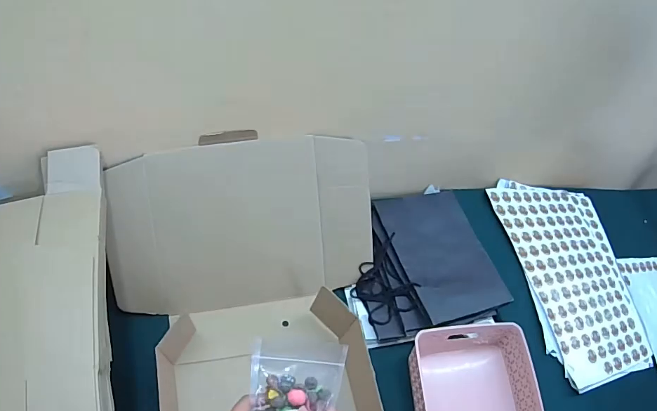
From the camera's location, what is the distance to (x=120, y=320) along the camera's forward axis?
69.6 centimetres

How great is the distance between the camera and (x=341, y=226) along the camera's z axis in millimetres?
803

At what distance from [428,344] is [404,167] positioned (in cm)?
38.2

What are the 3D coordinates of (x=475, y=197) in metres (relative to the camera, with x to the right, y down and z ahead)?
(0.356, -0.030, 1.007)

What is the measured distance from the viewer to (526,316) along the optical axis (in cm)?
80.7

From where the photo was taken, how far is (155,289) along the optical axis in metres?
0.732

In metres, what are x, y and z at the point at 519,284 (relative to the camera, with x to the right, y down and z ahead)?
(0.418, 0.153, 0.860)

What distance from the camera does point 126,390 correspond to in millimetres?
592

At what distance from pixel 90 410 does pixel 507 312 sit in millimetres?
767

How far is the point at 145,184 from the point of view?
70.5 centimetres

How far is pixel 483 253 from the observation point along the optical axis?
894 millimetres

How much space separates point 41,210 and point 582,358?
106.0 centimetres

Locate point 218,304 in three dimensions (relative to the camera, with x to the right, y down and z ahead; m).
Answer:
(-0.203, 0.182, 0.765)

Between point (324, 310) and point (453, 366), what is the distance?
25.3 centimetres

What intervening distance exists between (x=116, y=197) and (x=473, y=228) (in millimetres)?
744

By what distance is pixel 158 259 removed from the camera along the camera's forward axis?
729 millimetres

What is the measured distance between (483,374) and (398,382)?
0.167 metres

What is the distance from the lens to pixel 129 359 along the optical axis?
0.637 meters
